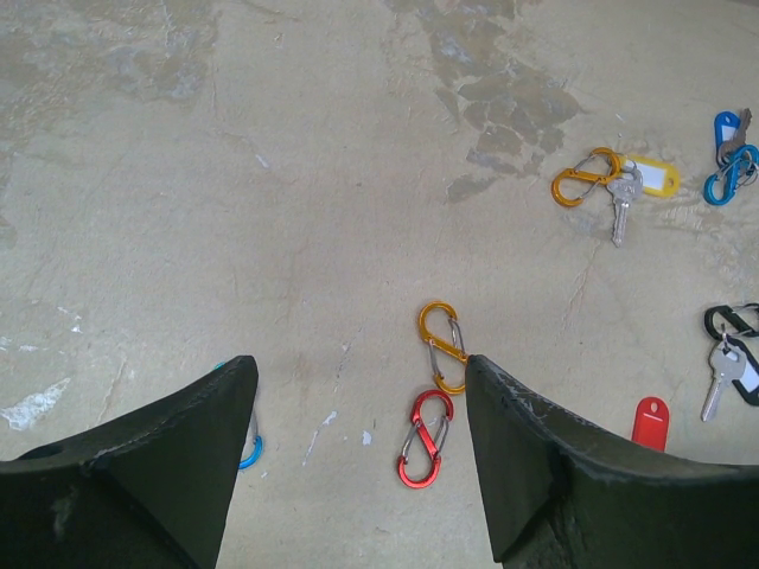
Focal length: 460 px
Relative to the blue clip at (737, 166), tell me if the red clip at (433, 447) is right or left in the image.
left

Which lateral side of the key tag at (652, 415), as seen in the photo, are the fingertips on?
left

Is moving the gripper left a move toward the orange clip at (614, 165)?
no

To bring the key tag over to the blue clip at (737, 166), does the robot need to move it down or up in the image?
up

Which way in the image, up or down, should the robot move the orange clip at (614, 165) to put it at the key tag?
down

